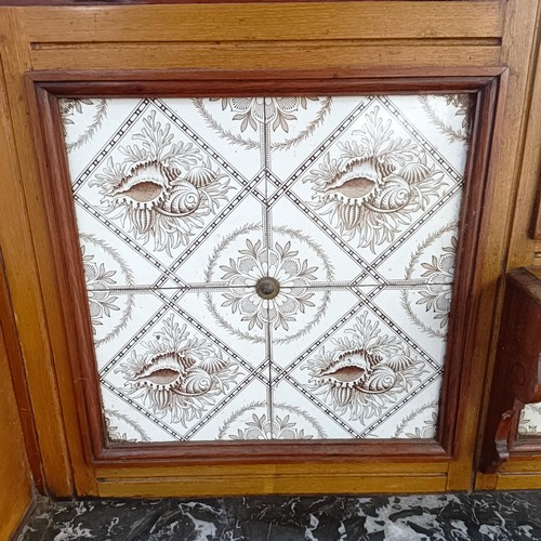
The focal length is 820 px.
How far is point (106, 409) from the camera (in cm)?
71.0
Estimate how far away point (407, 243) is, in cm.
66.1
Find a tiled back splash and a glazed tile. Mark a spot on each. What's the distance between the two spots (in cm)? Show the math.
Tiled back splash: pixel (285, 232), depth ≈ 65.8 cm
Glazed tile: pixel (375, 183), depth ≈ 64.4 cm
Offset across the image ≈ 8.0 cm
Depth offset = 65.8 - 64.4 = 1.4 cm
Total distance = √(offset across the image² + depth offset²) = √(8.0² + 1.4²) = 8.1 cm
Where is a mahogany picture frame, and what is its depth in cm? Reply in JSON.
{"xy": [273, 87], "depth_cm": 61.2}
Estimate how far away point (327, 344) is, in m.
0.690
